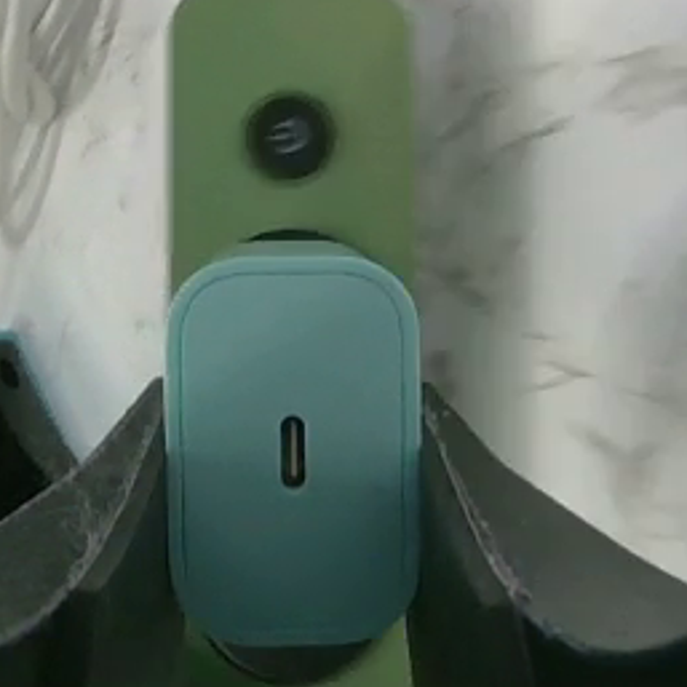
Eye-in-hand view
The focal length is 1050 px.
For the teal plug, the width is 27 millimetres.
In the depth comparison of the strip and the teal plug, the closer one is the teal plug.
